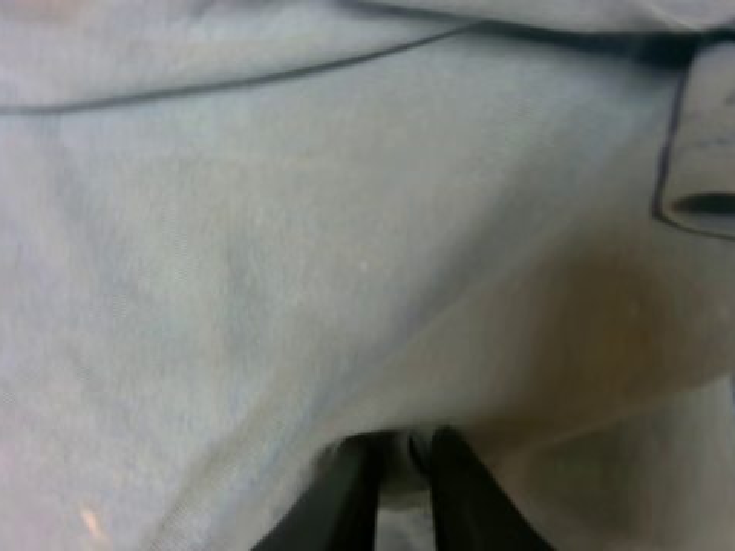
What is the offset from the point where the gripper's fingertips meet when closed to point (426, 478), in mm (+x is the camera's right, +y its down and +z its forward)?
(6, 8, 9)

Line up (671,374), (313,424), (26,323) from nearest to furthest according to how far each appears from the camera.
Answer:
(671,374)
(313,424)
(26,323)

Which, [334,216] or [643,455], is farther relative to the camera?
[334,216]

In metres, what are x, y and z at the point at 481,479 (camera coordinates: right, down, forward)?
(0.016, 0.029, 0.070)

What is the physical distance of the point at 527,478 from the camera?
0.100m

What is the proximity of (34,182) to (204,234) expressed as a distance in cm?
5.3

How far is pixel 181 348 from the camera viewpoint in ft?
0.408

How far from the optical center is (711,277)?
0.288 feet

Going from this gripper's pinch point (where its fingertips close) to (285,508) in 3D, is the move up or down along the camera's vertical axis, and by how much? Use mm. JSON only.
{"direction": "down", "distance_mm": 19}

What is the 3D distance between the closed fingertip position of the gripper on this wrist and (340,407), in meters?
0.022

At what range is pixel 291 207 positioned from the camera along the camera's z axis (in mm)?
118

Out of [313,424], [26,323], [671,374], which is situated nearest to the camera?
[671,374]

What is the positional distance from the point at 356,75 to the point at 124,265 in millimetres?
74

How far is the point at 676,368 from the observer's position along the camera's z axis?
3.52 inches

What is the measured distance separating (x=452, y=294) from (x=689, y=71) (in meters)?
0.064

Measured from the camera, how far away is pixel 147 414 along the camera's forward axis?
126 millimetres

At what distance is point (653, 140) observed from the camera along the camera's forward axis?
95 mm

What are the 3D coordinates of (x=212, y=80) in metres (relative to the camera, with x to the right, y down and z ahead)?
(-0.037, -0.047, 0.122)

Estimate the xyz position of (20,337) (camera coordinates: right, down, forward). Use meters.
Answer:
(-0.092, 0.017, 0.138)

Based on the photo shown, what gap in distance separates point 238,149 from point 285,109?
0.015 m

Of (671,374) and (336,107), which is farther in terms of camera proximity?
(336,107)

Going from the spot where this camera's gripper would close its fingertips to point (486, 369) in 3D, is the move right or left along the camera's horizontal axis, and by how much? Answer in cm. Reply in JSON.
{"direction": "right", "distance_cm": 1.8}

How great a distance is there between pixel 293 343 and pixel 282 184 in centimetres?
3.7

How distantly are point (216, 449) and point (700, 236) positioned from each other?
0.114 metres

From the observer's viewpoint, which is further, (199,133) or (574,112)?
(199,133)

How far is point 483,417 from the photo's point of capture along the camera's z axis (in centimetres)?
10.0

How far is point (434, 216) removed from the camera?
0.109m
